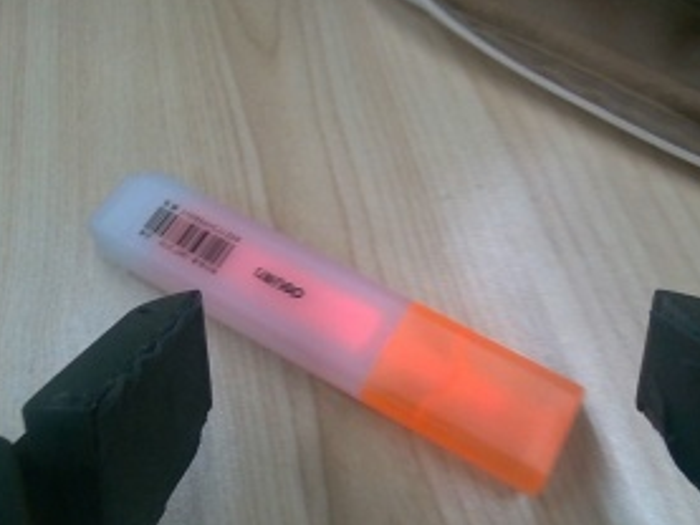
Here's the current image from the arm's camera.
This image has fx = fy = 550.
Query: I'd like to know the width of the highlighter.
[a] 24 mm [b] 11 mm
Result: a
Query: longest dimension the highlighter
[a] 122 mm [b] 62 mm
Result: a
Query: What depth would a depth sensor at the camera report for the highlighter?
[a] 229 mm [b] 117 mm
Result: b
